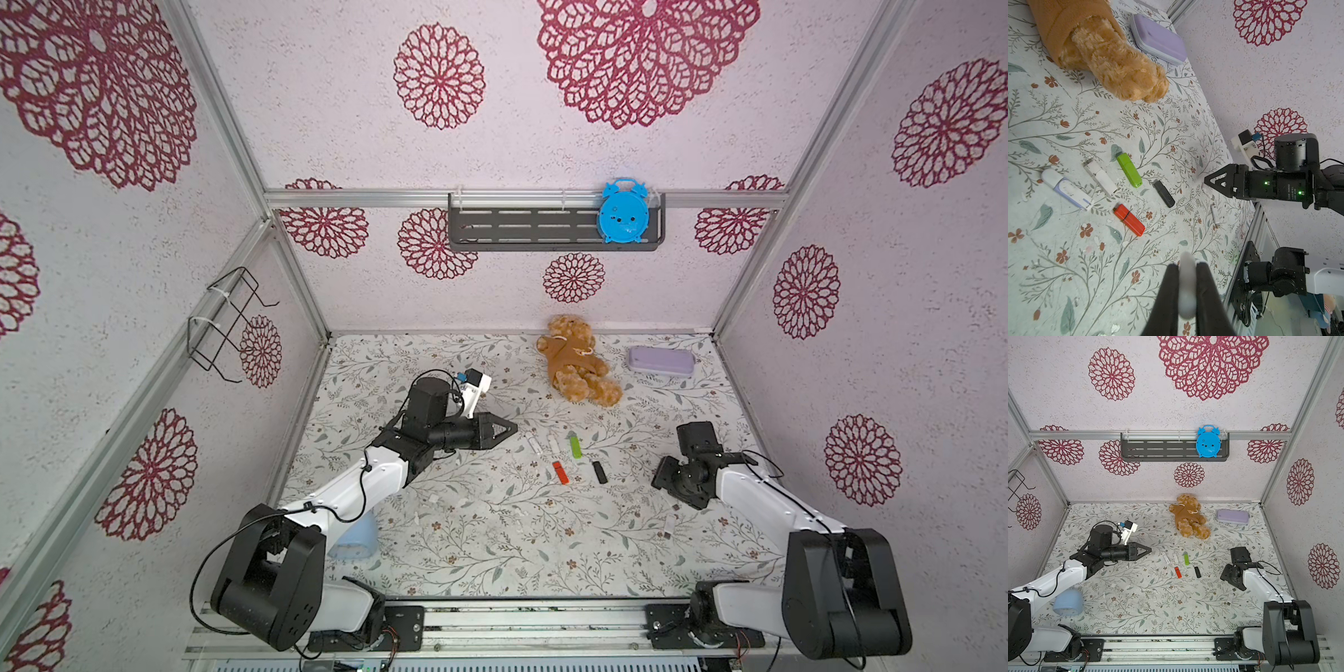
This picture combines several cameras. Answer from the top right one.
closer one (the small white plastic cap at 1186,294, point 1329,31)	The small white plastic cap at 1186,294
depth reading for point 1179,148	18.5 in
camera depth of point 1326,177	11.8 in
